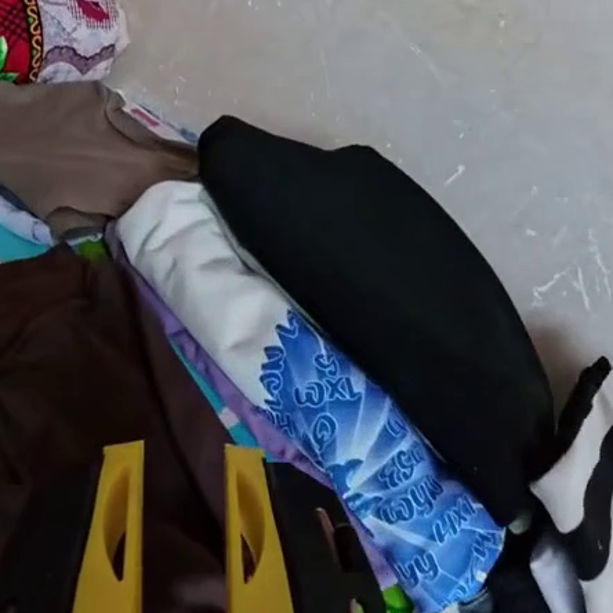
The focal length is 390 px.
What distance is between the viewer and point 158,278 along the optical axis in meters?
0.341

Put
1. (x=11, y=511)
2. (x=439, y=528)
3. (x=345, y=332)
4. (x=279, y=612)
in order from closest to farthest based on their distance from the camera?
1. (x=279, y=612)
2. (x=11, y=511)
3. (x=439, y=528)
4. (x=345, y=332)

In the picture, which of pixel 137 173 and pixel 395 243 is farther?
pixel 137 173

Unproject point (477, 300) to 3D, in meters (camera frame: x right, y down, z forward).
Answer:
(0.169, -0.016, 0.393)

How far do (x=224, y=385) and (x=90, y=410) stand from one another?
120 mm

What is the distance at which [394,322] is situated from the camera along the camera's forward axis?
0.301 metres

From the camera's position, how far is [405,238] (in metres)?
0.397

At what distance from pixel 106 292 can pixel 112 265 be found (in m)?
0.034

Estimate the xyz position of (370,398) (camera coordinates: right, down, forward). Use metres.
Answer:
(0.047, 0.063, 0.282)

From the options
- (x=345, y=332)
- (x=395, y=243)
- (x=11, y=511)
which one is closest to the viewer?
(x=11, y=511)

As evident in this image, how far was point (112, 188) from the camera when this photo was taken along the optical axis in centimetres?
42.2

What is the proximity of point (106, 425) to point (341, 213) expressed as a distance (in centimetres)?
27.0

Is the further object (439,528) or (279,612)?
(439,528)

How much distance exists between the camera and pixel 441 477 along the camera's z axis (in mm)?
266

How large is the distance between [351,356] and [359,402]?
3.8cm

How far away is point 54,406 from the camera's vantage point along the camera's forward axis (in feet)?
0.755

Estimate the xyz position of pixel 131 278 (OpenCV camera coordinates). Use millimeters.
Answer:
(-155, -33, 341)

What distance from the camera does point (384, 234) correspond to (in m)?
0.381

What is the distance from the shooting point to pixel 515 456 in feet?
0.844

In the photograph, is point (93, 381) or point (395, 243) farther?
point (395, 243)

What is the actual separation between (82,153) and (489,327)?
0.506 meters

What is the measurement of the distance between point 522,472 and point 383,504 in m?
0.108

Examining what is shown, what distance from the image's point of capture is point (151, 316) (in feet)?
1.049
